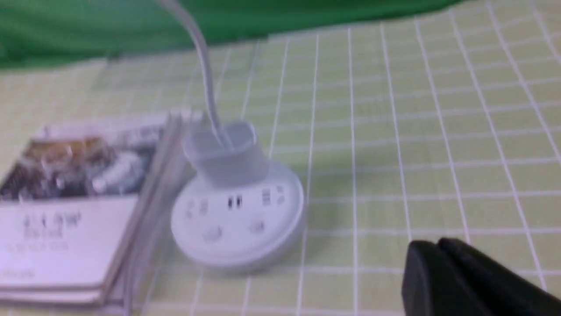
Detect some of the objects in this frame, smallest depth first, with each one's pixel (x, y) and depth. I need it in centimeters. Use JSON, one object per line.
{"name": "white plug", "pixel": [243, 210], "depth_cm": 37.7}
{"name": "book", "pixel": [79, 205], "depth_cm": 41.3}

